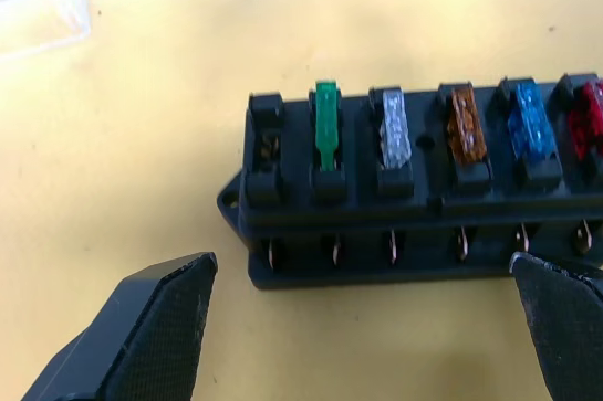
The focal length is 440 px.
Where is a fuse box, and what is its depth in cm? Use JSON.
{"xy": [391, 183], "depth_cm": 9.8}
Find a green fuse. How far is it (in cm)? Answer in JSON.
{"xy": [326, 90], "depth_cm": 10.6}
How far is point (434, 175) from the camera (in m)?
0.10
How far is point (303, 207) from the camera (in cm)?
10.2
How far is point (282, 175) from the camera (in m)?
0.10
